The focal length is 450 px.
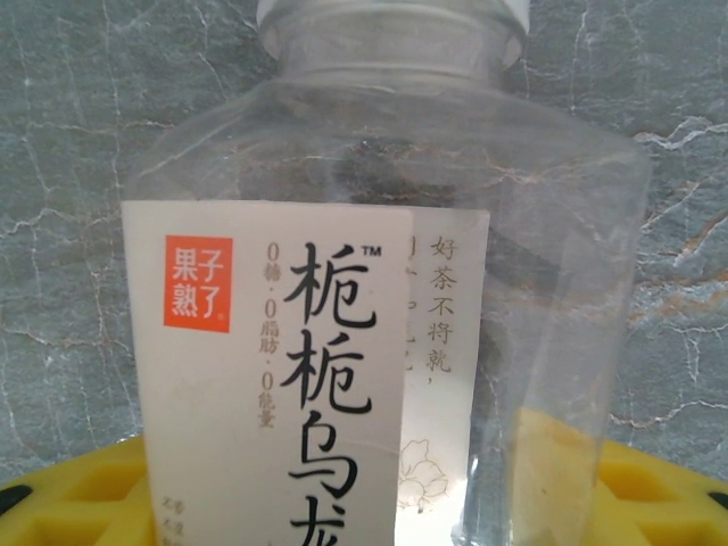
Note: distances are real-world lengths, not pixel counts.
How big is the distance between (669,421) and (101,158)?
0.491 ft

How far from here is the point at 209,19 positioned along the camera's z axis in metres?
0.095

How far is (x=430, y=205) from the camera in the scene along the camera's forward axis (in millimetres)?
100

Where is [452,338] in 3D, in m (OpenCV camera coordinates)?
(0.015, 0.010, 0.071)

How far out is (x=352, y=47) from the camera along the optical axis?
89mm

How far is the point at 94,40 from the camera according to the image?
0.095 m

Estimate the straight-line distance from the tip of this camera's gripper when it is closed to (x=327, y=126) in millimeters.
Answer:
67

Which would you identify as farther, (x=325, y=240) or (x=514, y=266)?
(x=514, y=266)

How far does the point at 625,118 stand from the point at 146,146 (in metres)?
0.108

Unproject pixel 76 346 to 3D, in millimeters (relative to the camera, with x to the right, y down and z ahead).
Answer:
(-66, 17, 104)

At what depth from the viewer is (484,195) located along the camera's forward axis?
0.102m

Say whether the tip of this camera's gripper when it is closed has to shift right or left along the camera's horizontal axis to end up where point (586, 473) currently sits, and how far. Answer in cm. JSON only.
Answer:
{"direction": "right", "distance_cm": 3.4}

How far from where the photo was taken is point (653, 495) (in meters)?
0.066

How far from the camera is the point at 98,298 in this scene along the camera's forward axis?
0.103 meters

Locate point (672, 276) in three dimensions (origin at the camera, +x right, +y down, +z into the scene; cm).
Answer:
(7.5, 0.1, 10.6)

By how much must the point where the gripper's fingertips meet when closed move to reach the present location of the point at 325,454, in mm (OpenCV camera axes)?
(-5, -12, -38)

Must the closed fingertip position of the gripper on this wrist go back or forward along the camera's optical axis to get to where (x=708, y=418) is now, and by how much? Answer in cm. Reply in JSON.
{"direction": "forward", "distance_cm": 1.8}

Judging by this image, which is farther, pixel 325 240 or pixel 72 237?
pixel 72 237

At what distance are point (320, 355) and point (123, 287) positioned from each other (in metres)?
0.069

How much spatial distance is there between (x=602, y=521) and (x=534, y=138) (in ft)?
0.251

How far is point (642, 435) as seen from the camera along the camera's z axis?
0.368ft

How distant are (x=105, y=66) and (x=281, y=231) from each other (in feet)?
0.235

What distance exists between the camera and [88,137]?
0.098 meters

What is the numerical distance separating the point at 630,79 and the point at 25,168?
0.447 feet
